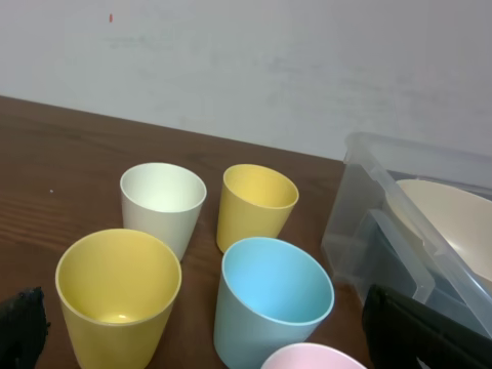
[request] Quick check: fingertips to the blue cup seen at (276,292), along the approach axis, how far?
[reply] about 13.4 centimeters
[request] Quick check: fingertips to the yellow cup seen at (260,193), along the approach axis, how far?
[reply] about 24.7 centimeters
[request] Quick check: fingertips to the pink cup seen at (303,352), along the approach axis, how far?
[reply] about 6.5 centimeters
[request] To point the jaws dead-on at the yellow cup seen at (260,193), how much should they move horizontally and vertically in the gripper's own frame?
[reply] 6.8 centimeters right; 9.3 centimeters down
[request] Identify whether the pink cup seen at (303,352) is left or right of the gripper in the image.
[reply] right
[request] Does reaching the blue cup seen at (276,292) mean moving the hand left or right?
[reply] right
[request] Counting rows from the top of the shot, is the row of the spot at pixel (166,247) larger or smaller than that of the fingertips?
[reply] smaller
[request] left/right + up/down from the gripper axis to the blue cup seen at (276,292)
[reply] 6.4 centimeters right; 12.6 centimeters down
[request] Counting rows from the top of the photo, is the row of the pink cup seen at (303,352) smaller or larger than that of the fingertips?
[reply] larger
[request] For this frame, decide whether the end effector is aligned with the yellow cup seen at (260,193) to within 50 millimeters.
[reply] no
